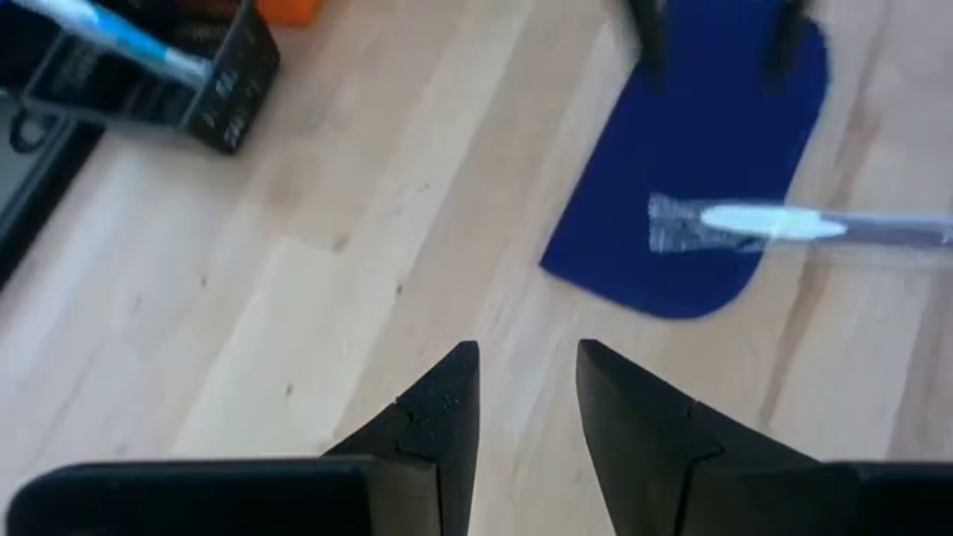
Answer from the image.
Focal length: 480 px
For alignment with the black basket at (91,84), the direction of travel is left.
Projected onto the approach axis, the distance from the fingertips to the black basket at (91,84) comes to 0.28 metres.
